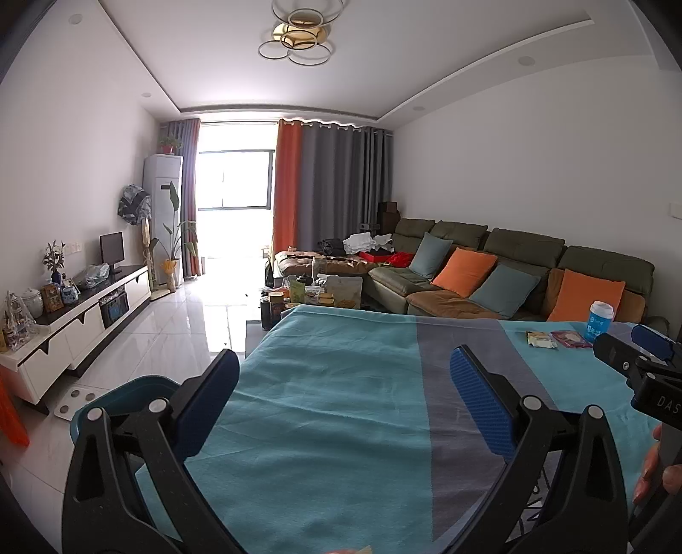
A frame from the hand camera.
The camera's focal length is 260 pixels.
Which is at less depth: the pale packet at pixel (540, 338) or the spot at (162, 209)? pale packet at pixel (540, 338)
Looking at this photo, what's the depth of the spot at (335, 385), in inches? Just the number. 11.4
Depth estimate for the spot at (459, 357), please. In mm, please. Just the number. 98
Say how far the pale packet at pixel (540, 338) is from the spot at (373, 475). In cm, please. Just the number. 38.7
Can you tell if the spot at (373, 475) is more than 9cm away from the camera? Yes.
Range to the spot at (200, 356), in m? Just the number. 1.574
